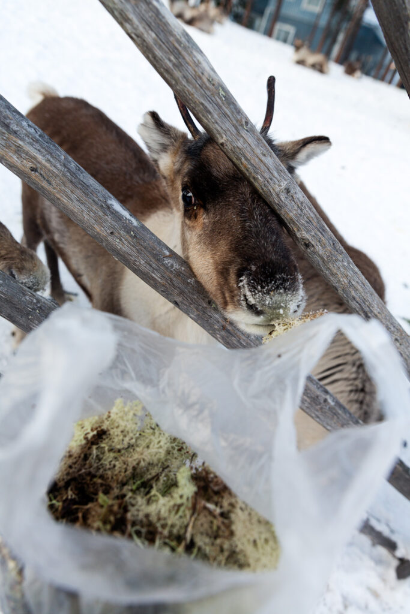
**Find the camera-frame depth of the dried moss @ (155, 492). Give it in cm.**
38.3

